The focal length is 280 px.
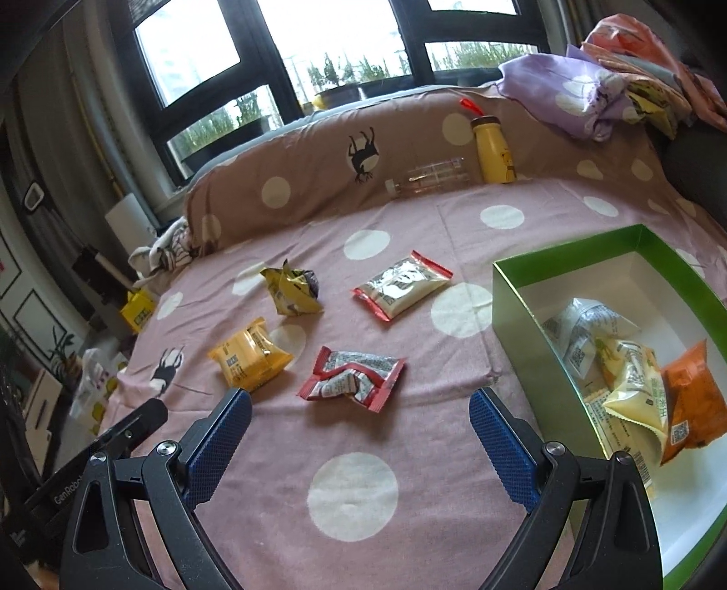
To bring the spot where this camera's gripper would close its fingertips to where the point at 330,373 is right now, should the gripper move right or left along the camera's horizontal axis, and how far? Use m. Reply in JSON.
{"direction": "left", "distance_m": 0.027}

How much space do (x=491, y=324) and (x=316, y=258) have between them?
26.5 centimetres

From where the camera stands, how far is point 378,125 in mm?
461

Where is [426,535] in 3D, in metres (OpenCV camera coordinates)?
(0.041, 0.143, 0.132)

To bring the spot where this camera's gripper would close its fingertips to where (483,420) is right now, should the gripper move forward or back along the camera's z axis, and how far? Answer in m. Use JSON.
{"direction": "back", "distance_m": 0.034}

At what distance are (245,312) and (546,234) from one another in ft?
1.355

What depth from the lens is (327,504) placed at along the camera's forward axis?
166 mm

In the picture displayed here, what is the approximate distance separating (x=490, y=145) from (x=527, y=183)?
0.326 ft

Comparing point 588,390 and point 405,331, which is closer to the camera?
point 588,390

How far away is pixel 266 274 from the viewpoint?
11.97 inches

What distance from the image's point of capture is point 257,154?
506 millimetres

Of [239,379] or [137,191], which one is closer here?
[239,379]

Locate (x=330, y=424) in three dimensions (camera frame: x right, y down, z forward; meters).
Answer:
(-0.025, 0.093, 0.217)

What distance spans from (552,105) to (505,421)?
0.579 m

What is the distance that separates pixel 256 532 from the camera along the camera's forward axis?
0.156 metres

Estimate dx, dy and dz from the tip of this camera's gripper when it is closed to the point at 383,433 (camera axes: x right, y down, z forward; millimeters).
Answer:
(16, 57, 69)

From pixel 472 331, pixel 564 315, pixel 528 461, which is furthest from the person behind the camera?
pixel 472 331

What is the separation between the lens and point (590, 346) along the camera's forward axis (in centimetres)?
14.9

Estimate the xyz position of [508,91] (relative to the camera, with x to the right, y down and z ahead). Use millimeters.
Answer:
(296, -441, 376)

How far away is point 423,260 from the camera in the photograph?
0.320m

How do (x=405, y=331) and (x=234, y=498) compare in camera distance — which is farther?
(x=405, y=331)

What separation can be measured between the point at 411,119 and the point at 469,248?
324 millimetres

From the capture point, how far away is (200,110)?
2.747ft

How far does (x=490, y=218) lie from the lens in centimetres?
35.3

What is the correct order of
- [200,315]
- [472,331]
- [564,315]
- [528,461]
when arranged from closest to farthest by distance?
1. [528,461]
2. [564,315]
3. [472,331]
4. [200,315]

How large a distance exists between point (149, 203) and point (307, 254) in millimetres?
1126

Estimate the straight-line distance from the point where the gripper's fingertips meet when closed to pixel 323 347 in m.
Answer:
0.142
